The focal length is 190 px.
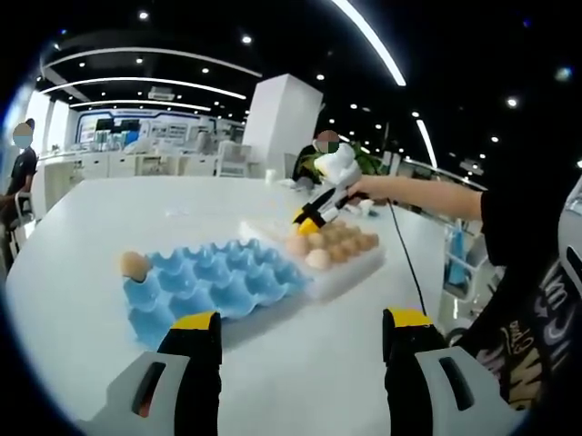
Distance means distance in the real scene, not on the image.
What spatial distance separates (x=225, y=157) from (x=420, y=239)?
2.92 metres

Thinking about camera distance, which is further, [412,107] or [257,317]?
[412,107]

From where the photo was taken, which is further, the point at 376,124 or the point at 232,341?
the point at 376,124

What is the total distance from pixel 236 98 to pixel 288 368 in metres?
6.28

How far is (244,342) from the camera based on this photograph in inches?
6.78

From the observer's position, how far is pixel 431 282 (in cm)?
38.3

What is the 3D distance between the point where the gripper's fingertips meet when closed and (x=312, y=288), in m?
0.15

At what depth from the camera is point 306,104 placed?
3355 mm

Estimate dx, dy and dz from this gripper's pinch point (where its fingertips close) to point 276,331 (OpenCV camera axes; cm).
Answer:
(-2.2, 7.6, 7.5)

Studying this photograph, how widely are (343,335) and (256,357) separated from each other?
0.11 meters

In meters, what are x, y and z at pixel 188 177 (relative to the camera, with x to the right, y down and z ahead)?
(-0.582, -0.240, 0.892)

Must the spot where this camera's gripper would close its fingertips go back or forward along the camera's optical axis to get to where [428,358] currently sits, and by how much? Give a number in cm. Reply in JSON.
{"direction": "back", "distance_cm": 7.7}

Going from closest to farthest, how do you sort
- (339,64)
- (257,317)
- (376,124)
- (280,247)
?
1. (257,317)
2. (280,247)
3. (339,64)
4. (376,124)

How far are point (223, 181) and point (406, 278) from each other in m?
0.95

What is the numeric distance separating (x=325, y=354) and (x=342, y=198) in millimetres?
279

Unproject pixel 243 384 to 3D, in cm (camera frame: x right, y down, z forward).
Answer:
(-5.0, 14.7, 12.4)

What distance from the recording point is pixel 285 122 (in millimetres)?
3218

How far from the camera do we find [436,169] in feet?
14.87

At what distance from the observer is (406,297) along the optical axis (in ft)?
1.02

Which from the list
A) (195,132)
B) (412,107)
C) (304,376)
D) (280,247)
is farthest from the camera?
(195,132)

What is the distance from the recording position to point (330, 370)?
158mm

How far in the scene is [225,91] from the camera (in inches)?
160.40

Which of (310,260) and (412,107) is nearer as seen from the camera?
(310,260)

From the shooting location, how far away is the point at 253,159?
349.5 cm

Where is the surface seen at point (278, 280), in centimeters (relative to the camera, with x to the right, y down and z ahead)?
(-2.6, 7.8, 25.3)

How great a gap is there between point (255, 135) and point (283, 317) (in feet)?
12.52

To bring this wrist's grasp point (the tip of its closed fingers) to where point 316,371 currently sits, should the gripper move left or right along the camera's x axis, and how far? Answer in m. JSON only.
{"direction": "right", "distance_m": 0.021}
